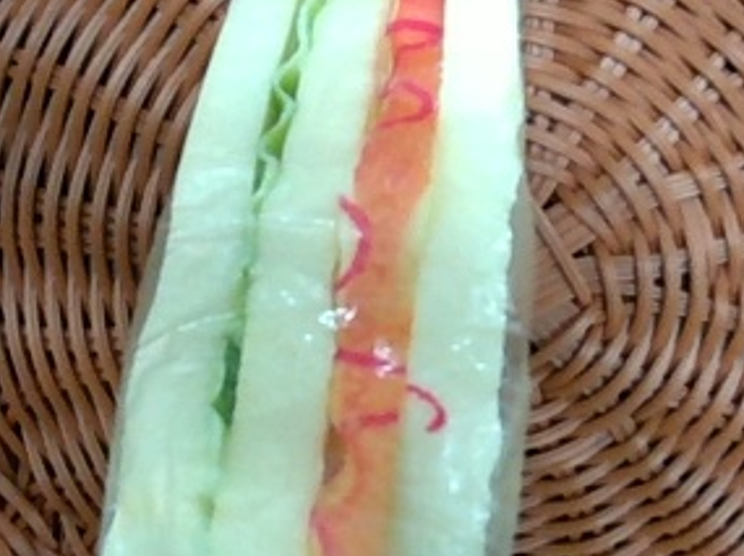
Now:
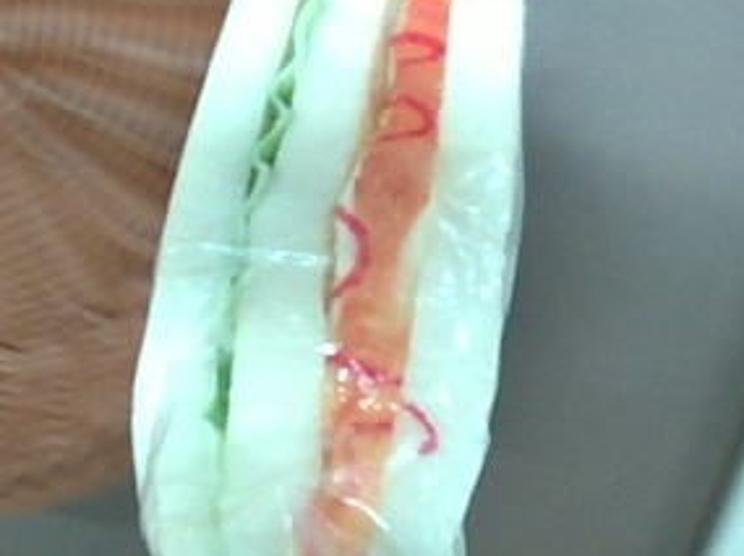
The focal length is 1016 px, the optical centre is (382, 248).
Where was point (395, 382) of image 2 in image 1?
moved
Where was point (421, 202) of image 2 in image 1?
moved
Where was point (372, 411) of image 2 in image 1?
moved
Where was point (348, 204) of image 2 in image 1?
moved
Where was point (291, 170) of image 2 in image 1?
moved
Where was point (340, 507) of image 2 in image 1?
moved
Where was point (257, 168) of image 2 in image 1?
moved
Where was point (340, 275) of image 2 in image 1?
moved
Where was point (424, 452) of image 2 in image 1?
moved
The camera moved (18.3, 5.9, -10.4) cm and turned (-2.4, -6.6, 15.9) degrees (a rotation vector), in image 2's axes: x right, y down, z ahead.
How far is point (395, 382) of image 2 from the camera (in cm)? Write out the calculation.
Match in image 1: it moved, so can't triangulate
Depth ≈ 12.7 cm
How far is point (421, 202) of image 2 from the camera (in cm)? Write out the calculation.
Match in image 1: it moved, so can't triangulate
Depth ≈ 13.8 cm
